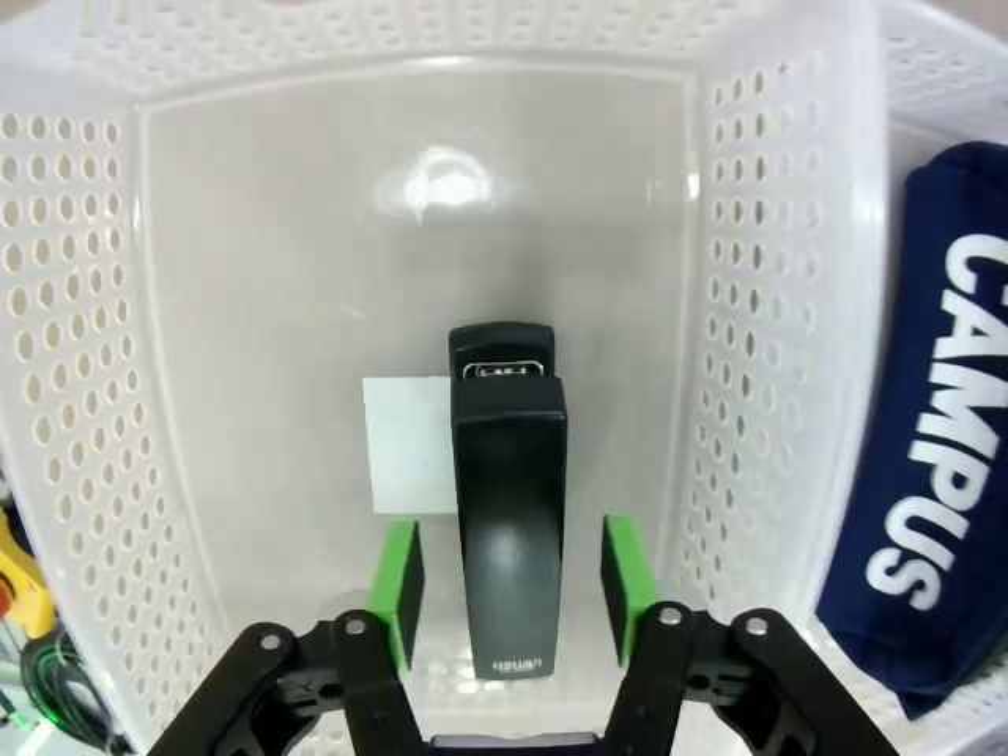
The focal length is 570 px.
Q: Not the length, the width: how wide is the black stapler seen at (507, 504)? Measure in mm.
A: 27 mm
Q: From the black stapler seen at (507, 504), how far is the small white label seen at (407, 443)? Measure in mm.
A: 60 mm
